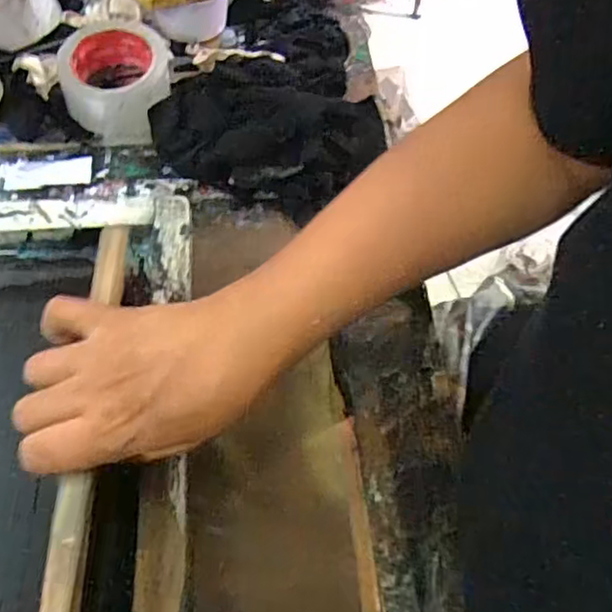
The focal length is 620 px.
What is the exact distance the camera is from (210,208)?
0.537 m

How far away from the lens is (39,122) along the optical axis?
0.538m

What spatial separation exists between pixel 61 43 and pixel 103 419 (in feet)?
1.310

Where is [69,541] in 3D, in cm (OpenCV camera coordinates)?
(-12.1, 11.3, 32.0)

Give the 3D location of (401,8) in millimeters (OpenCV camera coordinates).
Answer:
(306, -986, 1980)

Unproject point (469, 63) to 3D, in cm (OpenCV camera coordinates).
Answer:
(52.2, -81.7, 206.3)

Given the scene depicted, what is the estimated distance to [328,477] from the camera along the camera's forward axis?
1.870 feet

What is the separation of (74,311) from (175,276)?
0.390ft

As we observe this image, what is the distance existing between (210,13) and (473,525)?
0.485 metres

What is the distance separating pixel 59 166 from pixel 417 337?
0.342 metres

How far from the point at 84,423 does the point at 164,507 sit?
0.096 meters

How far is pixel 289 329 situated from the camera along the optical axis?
1.167ft

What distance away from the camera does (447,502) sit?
1.469 feet

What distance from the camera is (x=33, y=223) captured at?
0.473m

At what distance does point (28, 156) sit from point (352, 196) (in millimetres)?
341

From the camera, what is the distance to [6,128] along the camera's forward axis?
0.530 meters

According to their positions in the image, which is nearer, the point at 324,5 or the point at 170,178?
the point at 170,178

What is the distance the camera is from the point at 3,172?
1.719ft

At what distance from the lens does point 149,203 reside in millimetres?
489
